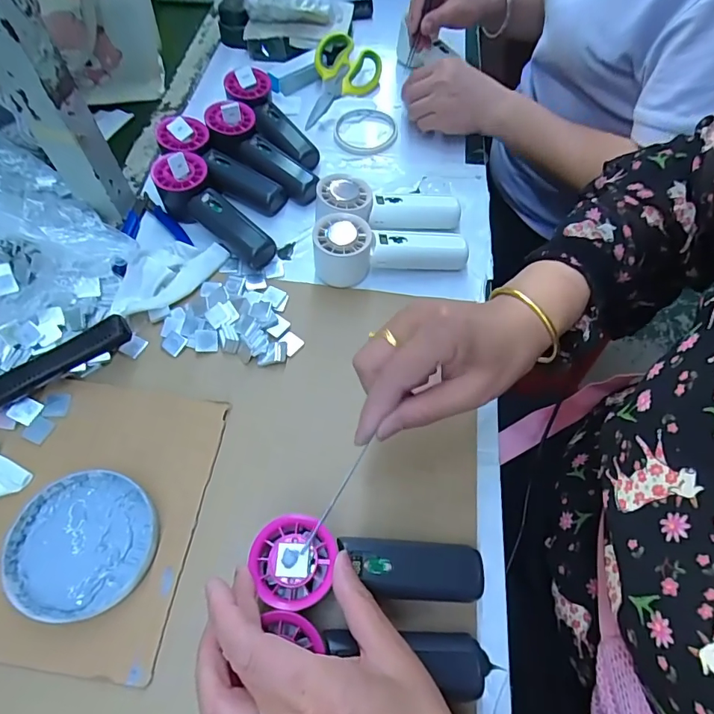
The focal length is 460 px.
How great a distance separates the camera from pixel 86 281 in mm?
445

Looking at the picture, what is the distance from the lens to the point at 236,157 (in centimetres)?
52.6

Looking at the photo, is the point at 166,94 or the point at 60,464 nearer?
the point at 60,464

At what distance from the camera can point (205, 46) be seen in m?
0.726

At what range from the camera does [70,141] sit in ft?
1.398

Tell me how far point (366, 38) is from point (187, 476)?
0.752m

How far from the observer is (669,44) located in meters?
0.431

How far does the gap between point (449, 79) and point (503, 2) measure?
199mm

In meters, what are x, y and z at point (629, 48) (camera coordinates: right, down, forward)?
(0.274, -0.310, 0.460)

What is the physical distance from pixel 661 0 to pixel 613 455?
44.1cm

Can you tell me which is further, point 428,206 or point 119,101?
point 119,101

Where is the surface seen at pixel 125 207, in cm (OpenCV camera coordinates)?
(-26.1, -16.9, 51.4)

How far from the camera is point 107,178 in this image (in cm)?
47.8

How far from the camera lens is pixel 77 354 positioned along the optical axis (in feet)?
1.269

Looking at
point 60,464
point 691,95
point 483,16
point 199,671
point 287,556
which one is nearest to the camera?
point 199,671

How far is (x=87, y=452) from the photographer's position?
0.375 m

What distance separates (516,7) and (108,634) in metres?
0.842

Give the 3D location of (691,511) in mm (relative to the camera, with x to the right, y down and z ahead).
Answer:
(159, 73, 216)

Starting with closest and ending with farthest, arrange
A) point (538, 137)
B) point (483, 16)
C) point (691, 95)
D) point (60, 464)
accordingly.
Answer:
point (60, 464), point (691, 95), point (538, 137), point (483, 16)

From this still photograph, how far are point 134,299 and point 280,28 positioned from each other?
49.8cm

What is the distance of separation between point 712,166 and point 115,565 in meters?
0.507

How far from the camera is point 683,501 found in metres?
0.220
